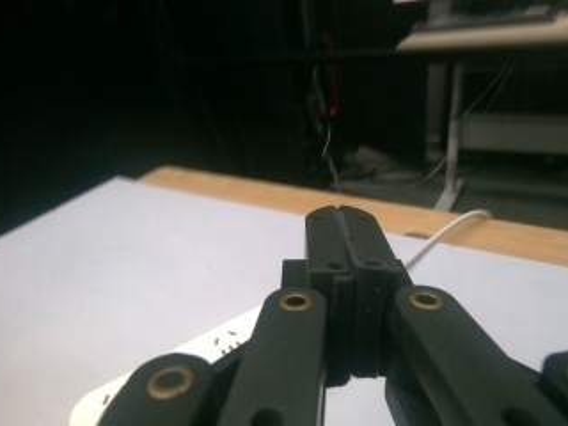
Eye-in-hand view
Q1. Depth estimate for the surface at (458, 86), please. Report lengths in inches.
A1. Looks like 62.0 in.

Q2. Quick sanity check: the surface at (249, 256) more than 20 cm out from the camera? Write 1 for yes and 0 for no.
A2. 1

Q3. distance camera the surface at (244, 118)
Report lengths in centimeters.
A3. About 180.7 cm.

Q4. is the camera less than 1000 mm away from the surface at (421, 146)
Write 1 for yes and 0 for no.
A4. 0

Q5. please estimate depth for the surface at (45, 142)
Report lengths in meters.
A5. Its depth is about 1.095 m.

